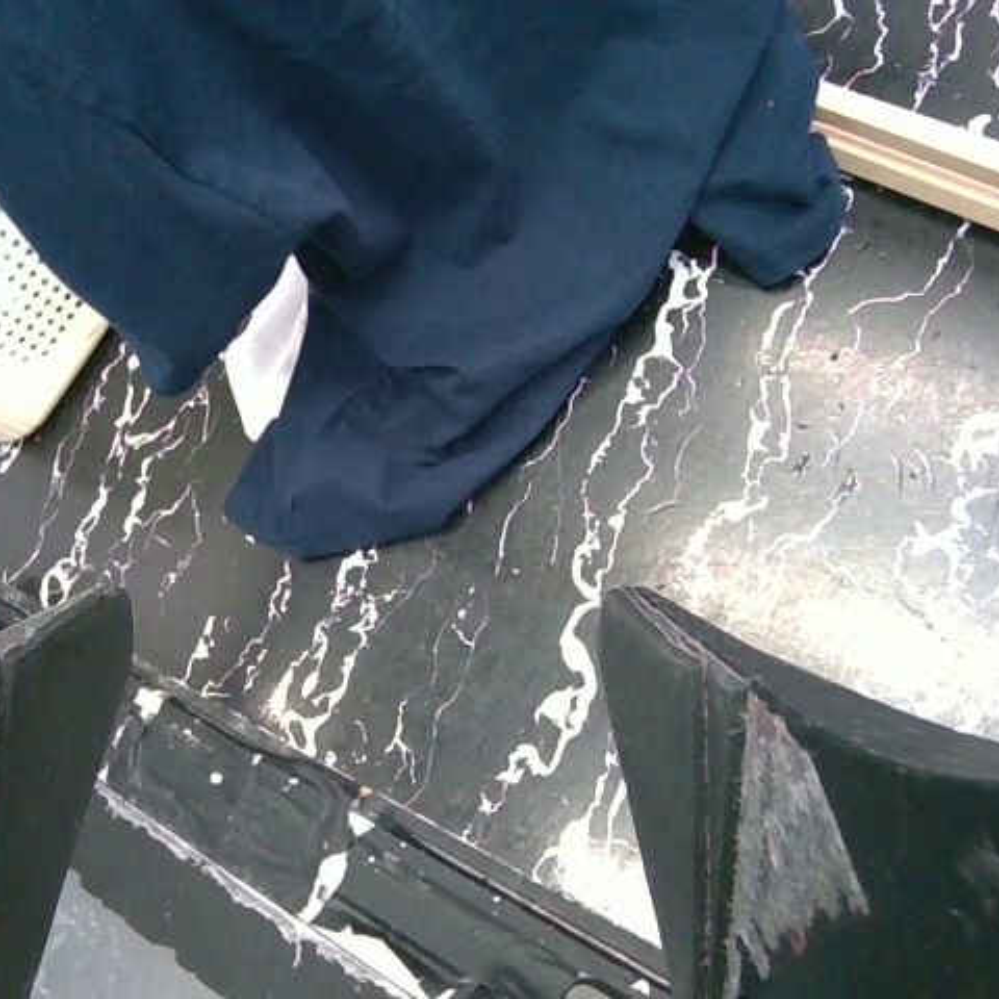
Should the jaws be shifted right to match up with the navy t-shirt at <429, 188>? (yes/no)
yes

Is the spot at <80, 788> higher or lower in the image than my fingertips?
lower

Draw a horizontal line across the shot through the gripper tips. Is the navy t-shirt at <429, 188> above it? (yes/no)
yes

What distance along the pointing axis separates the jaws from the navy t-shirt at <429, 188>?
280 mm

